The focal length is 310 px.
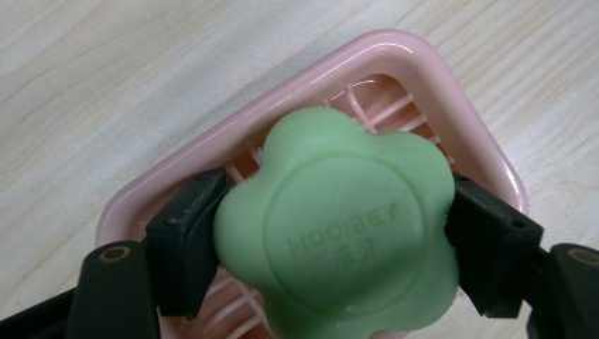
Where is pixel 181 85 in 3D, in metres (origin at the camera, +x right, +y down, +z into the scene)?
(-0.047, -0.034, 0.123)

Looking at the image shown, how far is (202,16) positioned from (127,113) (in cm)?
4.9

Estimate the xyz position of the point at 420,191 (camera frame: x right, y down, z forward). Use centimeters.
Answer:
(2.8, 0.5, 7.1)

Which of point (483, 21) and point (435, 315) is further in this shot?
point (483, 21)

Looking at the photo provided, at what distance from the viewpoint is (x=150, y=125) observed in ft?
0.399

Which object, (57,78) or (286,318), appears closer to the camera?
(286,318)

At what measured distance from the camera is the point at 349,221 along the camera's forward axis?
6.9cm

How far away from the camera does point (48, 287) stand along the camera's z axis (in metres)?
0.118

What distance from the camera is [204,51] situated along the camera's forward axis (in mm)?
123

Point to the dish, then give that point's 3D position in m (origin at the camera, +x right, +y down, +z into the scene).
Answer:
[452,120], at (0.052, -0.017, 0.104)

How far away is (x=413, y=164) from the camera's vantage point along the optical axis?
0.071 m

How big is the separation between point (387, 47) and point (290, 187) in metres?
0.060

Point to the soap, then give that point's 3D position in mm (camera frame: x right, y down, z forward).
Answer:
(339,233), at (9, 14, 69)

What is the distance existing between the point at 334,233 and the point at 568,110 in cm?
13.3

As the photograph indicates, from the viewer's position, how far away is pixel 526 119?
0.131m

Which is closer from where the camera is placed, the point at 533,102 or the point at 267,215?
the point at 267,215

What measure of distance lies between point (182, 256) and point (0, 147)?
4.26 inches

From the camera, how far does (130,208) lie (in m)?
0.094

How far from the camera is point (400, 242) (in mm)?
70
